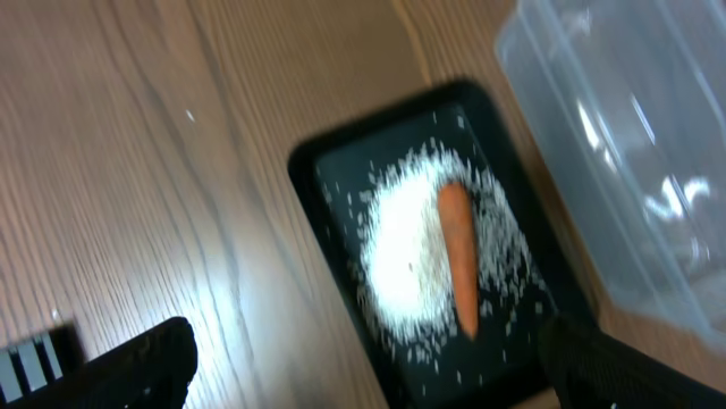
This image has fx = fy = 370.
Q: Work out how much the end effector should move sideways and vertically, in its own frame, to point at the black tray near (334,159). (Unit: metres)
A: left by 0.030m and down by 0.042m
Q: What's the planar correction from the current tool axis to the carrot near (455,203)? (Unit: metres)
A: right by 0.079m and down by 0.069m
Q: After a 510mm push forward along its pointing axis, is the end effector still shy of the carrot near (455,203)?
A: nope
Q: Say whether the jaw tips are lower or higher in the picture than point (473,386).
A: higher
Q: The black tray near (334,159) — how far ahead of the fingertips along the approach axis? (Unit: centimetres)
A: 26.0cm
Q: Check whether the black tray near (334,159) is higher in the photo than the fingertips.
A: yep
